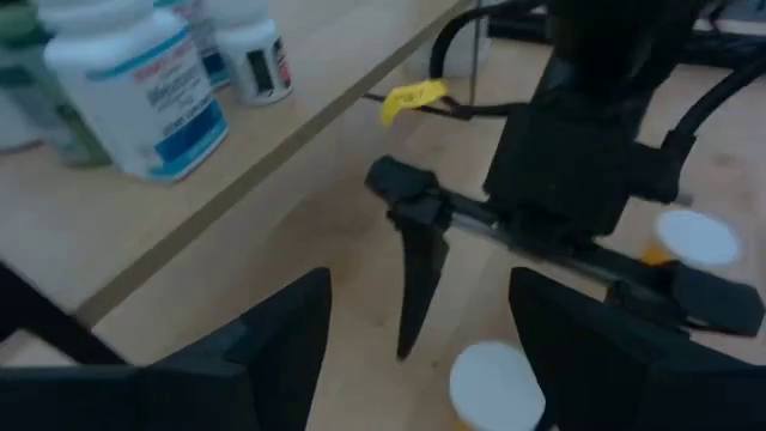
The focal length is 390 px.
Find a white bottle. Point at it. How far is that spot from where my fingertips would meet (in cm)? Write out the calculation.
Where the fingertips would meet: pixel (422, 287), depth ≈ 11.0 cm
White bottle: pixel (123, 61), depth ≈ 14.3 cm
Forward = object depth − fingertip depth = 14.3 − 11.0 = 3.3 cm
Right of the fingertips ≈ -10.8 cm
Down from the fingertips ≈ -7.8 cm
Total distance = √(forward² + right² + down²) = √(3.3² + (-10.8)² + (-7.8)²) = 13.7 cm
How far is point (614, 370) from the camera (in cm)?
6.5
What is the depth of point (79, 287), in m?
0.141
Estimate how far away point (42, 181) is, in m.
0.187
